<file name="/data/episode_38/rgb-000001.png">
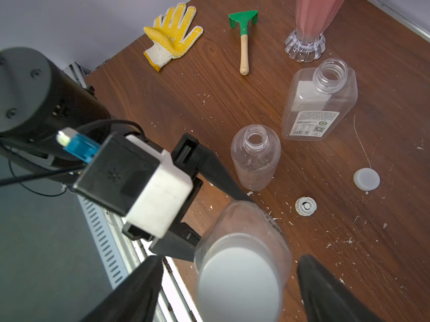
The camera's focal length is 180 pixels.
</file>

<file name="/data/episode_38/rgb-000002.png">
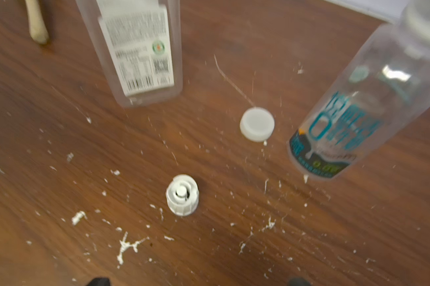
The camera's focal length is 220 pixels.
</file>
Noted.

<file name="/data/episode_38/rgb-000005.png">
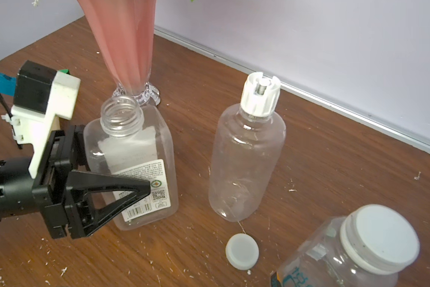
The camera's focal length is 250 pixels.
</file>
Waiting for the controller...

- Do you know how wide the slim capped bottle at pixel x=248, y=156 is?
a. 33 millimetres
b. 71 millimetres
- b
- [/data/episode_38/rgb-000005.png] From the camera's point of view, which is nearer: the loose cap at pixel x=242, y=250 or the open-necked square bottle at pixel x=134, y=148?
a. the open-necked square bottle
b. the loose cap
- a
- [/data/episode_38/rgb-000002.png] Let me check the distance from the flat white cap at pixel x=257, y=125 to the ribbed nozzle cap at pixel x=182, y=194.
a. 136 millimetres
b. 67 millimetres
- a
